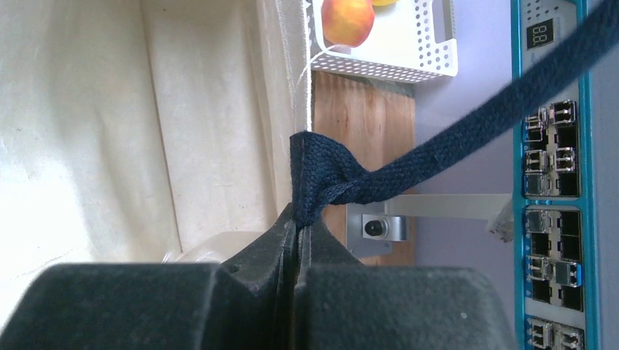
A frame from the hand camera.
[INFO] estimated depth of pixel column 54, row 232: 27 cm.
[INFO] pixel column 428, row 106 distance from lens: 57 cm.
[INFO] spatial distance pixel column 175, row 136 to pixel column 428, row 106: 43 cm.
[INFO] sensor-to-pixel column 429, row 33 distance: 56 cm.
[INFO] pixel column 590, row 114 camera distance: 18 cm.
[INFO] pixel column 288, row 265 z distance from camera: 8 cm.
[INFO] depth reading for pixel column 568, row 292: 19 cm.
